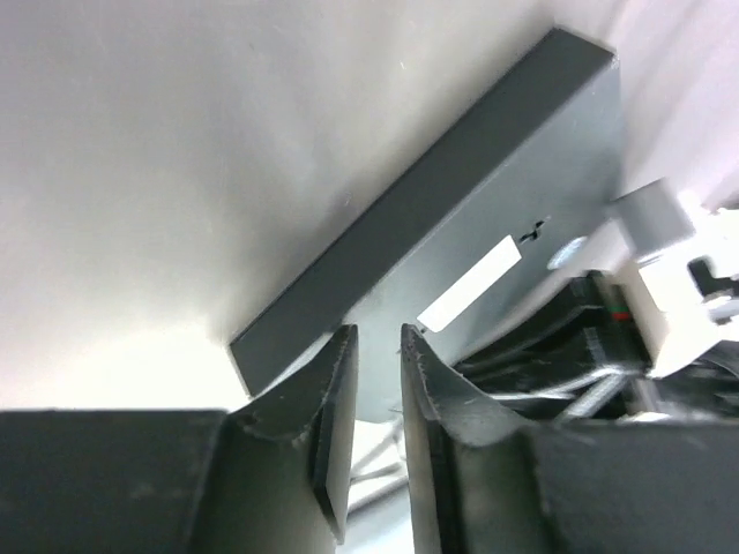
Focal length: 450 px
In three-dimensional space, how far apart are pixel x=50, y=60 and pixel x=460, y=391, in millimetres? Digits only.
101
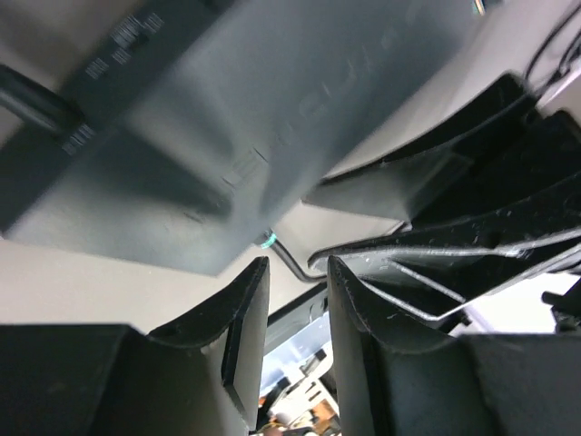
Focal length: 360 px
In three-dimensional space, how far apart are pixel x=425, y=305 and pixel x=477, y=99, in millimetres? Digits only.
111
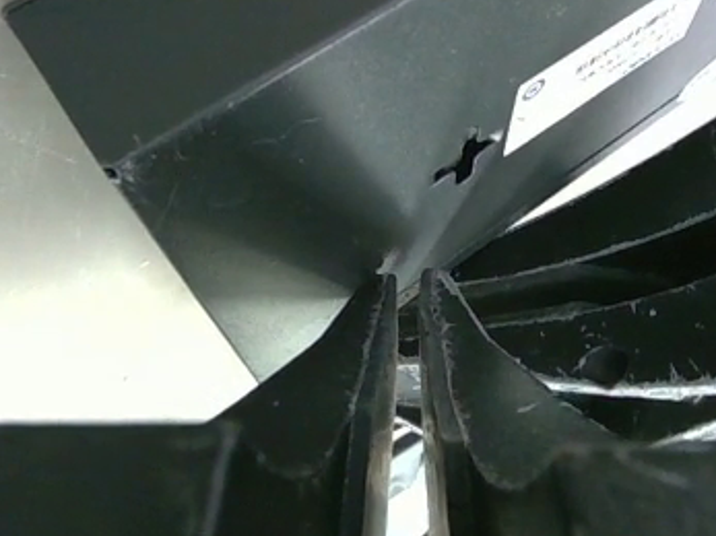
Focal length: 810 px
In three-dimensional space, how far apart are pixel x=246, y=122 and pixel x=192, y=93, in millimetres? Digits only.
7
